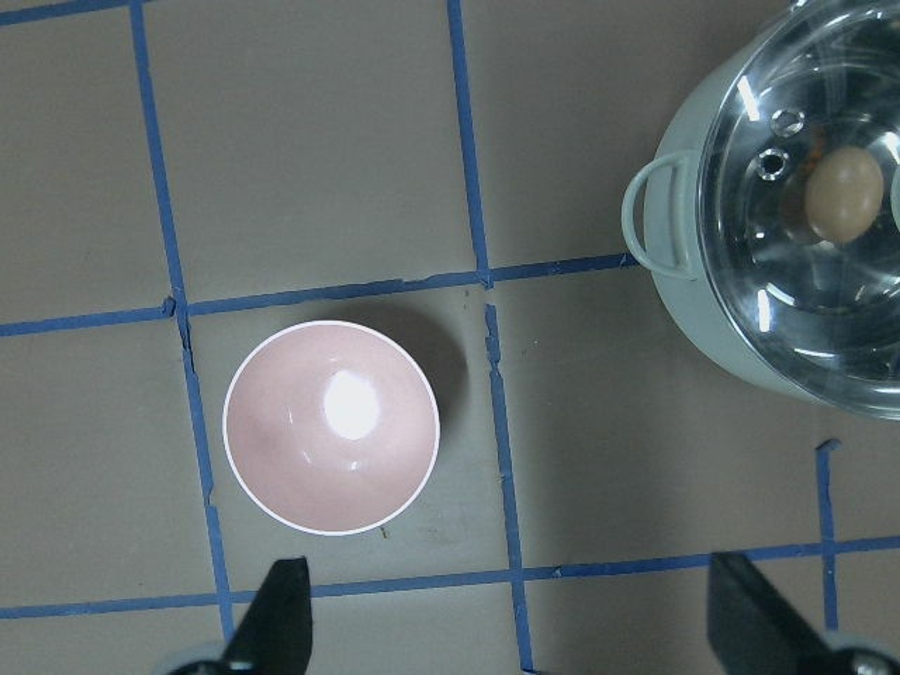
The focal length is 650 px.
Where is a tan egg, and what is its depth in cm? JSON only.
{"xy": [845, 189], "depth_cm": 39.5}
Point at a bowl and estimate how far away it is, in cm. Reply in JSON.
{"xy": [332, 425], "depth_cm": 50.7}
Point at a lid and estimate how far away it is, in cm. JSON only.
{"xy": [802, 155], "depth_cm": 42.1}
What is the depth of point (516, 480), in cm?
50.8
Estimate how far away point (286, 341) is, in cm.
45.2
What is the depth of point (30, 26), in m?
0.495
